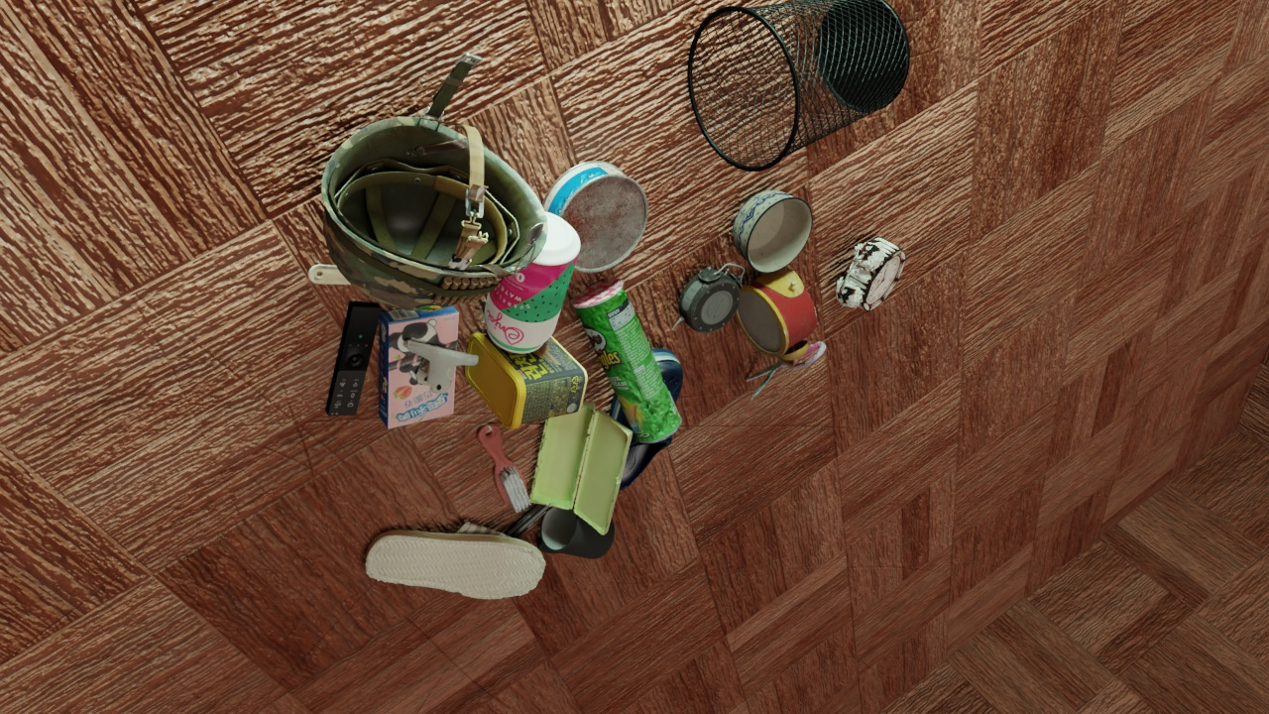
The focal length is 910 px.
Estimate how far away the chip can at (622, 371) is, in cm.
121.1
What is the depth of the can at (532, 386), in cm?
113.4
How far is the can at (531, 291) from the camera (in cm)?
106.6
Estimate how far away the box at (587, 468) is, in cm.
129.8
